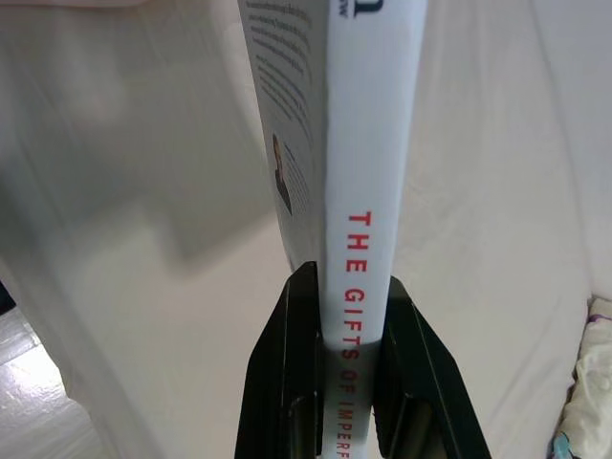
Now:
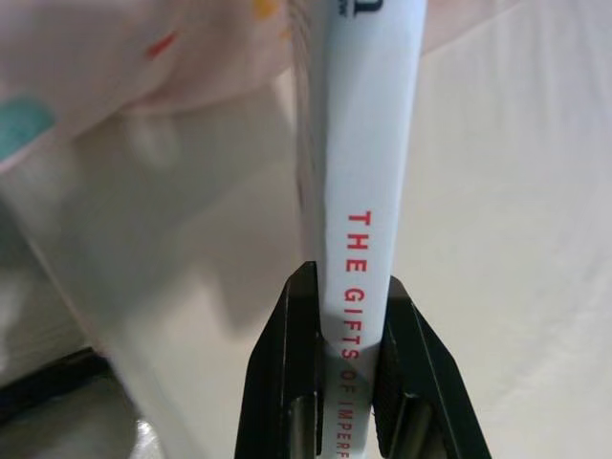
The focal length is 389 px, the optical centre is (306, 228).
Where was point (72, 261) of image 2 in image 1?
out of view
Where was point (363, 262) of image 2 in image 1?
moved
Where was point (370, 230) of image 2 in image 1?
moved
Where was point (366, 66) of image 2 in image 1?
moved
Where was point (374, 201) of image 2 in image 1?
moved
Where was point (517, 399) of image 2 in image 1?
hidden
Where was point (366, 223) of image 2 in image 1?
moved
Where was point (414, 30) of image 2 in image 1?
on the gripper
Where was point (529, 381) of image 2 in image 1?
hidden
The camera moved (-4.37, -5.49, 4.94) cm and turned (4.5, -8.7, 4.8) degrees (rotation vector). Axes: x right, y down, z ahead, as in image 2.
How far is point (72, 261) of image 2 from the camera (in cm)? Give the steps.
In image 1: out of view, so can't triangulate
Depth ≈ 22.1 cm
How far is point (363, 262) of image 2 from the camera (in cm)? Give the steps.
In image 1: it moved, so can't triangulate
Depth ≈ 6.4 cm
